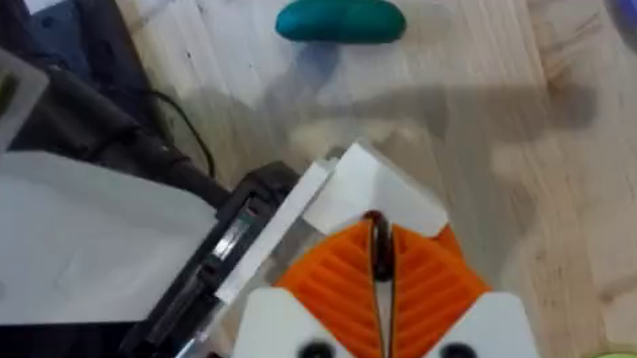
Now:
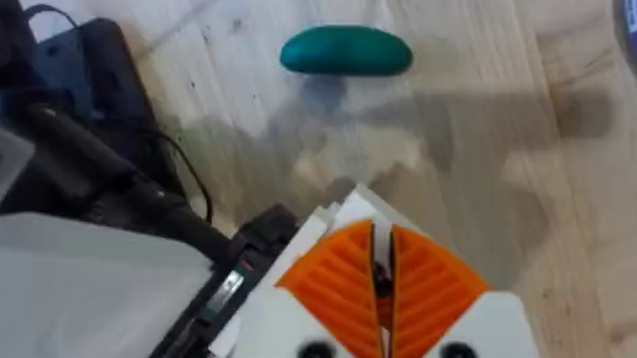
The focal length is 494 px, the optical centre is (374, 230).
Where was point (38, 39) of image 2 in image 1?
[31, 11]
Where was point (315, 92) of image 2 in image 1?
[310, 60]
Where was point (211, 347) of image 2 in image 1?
[218, 293]
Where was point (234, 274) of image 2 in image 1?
[238, 222]
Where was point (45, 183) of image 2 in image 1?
[54, 134]
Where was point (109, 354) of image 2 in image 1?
[124, 295]
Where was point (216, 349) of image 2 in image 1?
[223, 294]
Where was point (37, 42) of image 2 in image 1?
[30, 13]
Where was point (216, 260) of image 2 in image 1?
[219, 209]
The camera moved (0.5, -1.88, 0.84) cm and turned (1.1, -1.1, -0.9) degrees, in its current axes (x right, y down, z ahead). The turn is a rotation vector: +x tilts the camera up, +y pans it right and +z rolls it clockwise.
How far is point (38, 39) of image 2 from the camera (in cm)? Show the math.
Same point in image 1: (31, 11)
Lens distortion: small
With the camera's turn undone = (31, 11) rotated by (-1.1, 1.1, 0.9) degrees = (51, 20)
Parallax in y = 20 − 39 = -19 px
Pixels from centre = 20 − 230 = -210 px
Depth = (focal length × move down − pixels from centre × move ahead) / parallax = (494 × (-1.88) − (-210) × 0.84) / (-19) = (-928.72 − (-176.4)) / (-19) = -752.32 / (-19) = 39.6 cm
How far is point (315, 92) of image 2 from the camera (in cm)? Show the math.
Same point in image 1: (310, 60)
Lens distortion: small
With the camera's turn undone = (310, 60) rotated by (-1.1, 1.1, 0.9) degrees = (323, 70)
Parallax in y = 70 − 92 = -22 px
Pixels from centre = 70 − 230 = -160 px
Depth = (focal length × move down − pixels from centre × move ahead) / parallax = (494 × (-1.88) − (-160) × 0.84) / (-22) = (-928.72 − (-134.4)) / (-22) = -794.32 / (-22) = 36.1 cm
